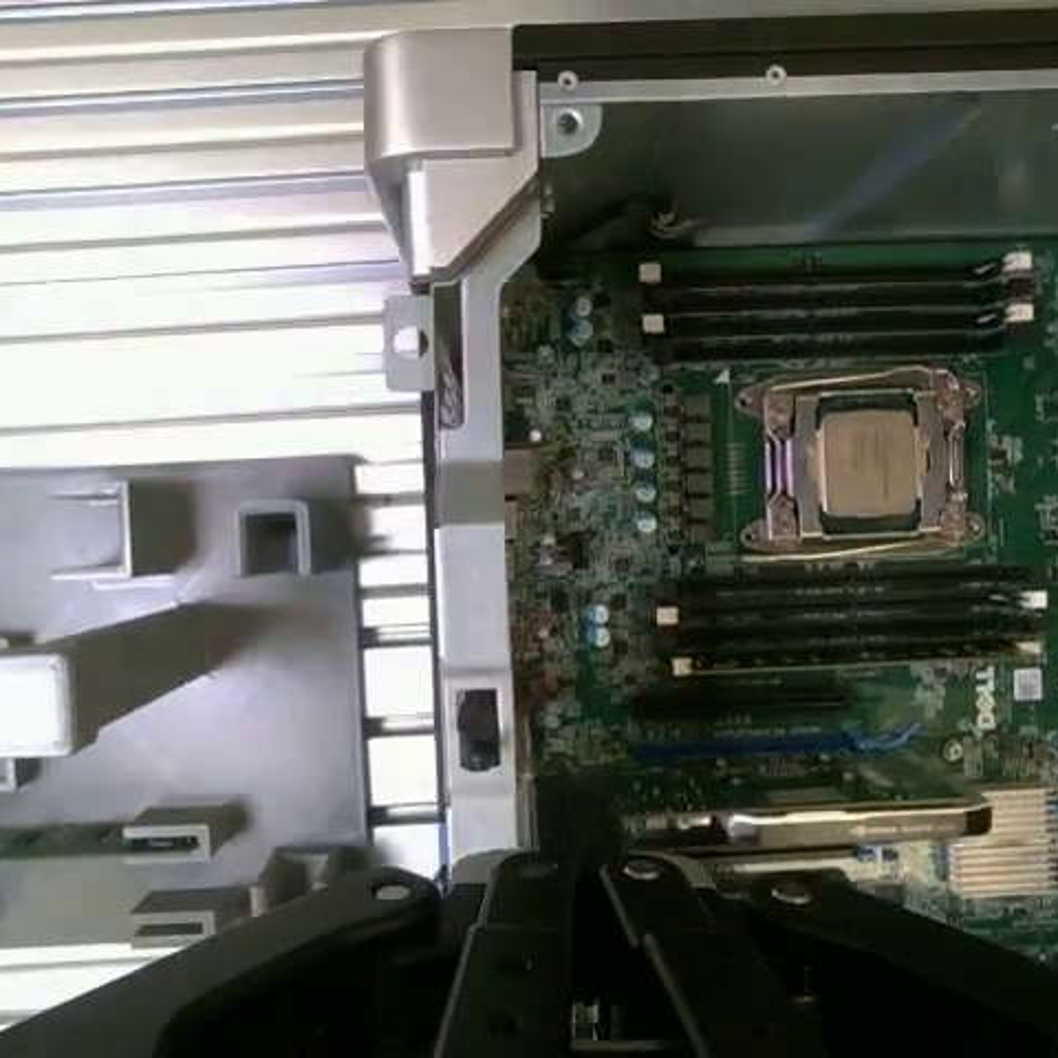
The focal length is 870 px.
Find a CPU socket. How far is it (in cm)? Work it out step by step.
Location: (865, 446)
Edges: (765, 466), (963, 459)
Apparent size = √((963 − 765)² + (466 − 459)²) = 198 px
Physical size ≈ 8.1 cm
Distance = focal length × physical size ÷ apparent size = 870 × 8.1 ÷ 198 = 35.6 cm
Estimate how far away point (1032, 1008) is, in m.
0.079
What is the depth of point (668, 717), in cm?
36.0
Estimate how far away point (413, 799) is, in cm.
38.2
